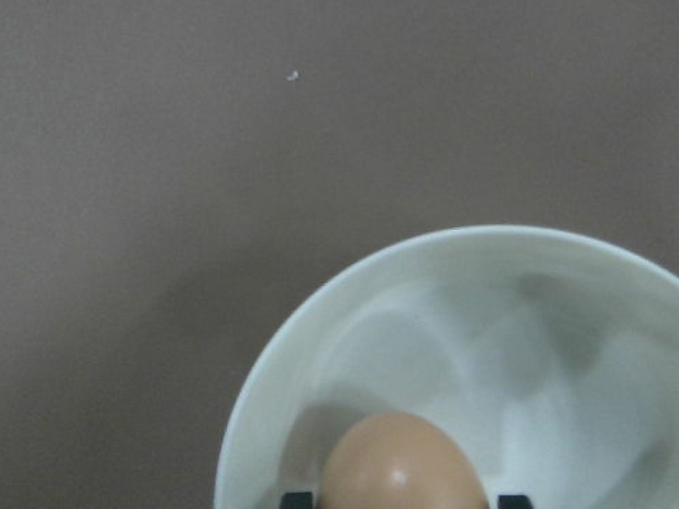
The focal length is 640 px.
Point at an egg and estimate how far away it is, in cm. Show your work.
Position in the image: (392, 461)
Edges: (326, 460), (468, 460)
Size in the image = 468 − 326 = 142 px
True size ≈ 3.5 cm
Depth = focal length × true size / size in the image = 640 × 3.5 / 142 = 15.8 cm
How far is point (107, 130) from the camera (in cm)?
18.2
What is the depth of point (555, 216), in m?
0.17
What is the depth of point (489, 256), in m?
0.17
